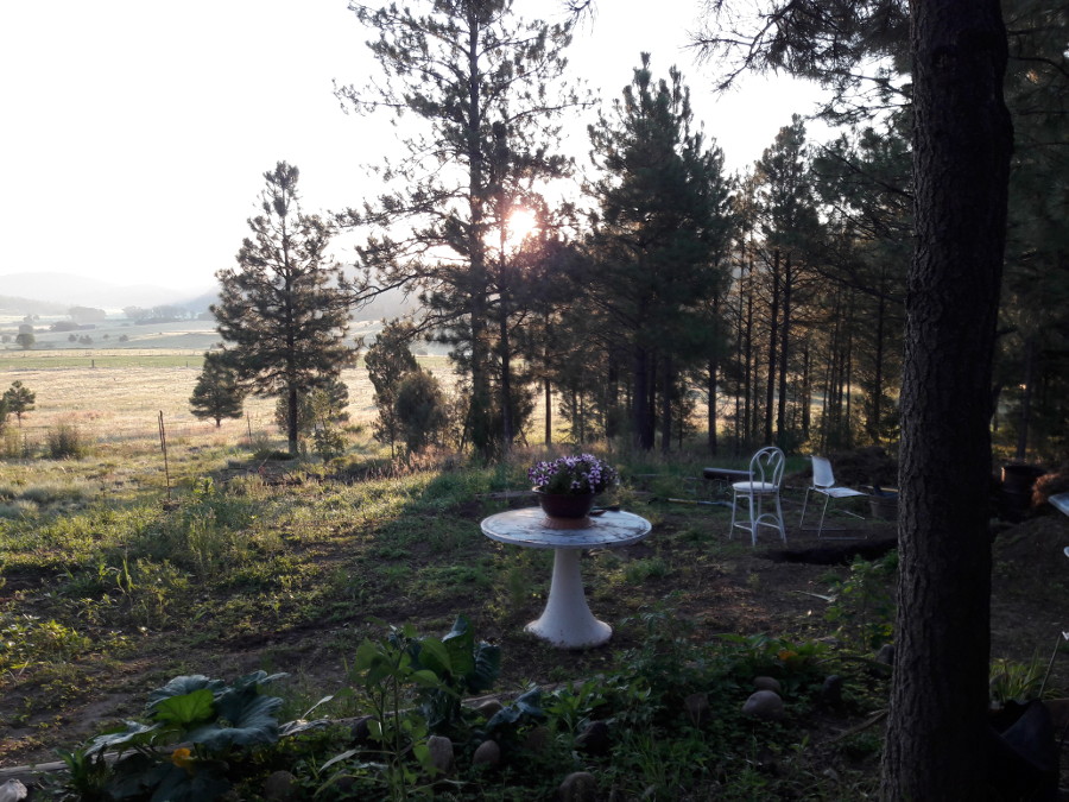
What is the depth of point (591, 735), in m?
3.79
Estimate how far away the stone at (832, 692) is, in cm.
443.4
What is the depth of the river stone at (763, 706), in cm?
431.4
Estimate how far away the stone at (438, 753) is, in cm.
376.5
